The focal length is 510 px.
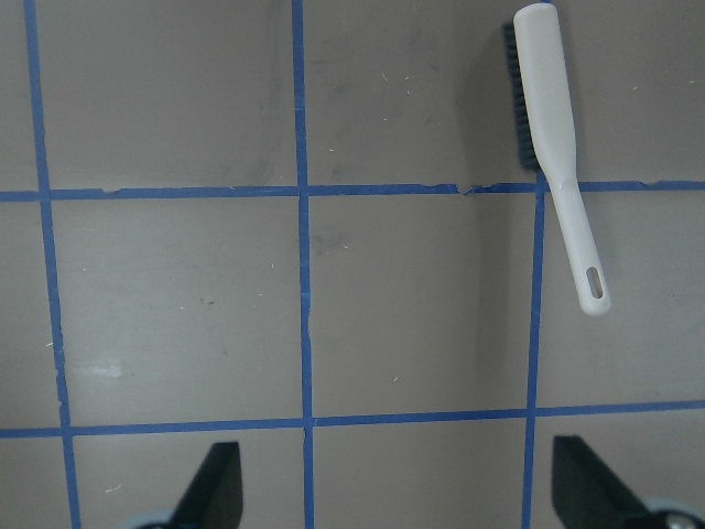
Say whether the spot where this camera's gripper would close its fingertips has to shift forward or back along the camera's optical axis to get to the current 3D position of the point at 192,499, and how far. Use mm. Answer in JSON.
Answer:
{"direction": "back", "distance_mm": 46}

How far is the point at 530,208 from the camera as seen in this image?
0.513 m

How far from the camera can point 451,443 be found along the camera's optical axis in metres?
0.544

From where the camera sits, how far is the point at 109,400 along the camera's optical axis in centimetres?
51.5

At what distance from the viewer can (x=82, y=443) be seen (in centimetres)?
52.0

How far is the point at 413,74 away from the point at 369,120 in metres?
0.060

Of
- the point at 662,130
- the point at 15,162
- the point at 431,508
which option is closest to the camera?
the point at 15,162

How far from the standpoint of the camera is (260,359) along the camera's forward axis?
0.518 m

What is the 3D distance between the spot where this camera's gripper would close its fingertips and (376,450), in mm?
404

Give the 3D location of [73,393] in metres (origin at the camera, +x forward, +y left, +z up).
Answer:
(0.512, 0.282, -0.128)

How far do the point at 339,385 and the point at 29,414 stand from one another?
0.314 m

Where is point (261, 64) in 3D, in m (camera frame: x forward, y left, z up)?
(0.477, 0.086, 0.188)

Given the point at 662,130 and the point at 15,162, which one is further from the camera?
the point at 662,130

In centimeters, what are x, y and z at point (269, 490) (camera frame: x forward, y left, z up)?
(54.0, 9.0, -23.8)

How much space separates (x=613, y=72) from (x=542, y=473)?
0.422m

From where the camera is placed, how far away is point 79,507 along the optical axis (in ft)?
1.740

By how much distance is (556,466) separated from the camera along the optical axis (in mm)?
142

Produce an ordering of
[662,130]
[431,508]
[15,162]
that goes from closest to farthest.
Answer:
1. [15,162]
2. [662,130]
3. [431,508]

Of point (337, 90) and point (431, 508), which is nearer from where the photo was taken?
point (337, 90)

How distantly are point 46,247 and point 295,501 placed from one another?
360 millimetres

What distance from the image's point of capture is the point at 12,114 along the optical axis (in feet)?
1.541

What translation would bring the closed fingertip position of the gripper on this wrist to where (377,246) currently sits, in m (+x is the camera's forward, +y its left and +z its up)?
(0.348, -0.011, 0.078)

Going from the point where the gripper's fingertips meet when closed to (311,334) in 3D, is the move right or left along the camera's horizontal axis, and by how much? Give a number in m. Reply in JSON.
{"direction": "left", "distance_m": 0.056}

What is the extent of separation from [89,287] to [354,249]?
26.0cm

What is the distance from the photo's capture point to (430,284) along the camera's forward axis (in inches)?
20.38

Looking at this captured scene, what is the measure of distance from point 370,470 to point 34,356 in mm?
359
